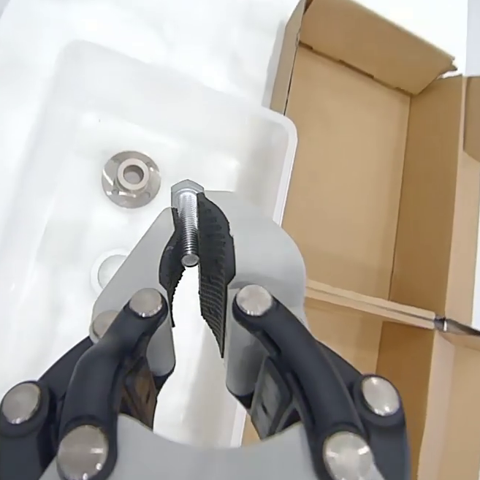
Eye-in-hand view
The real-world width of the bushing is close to 5.5cm.
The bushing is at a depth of 33.8cm.
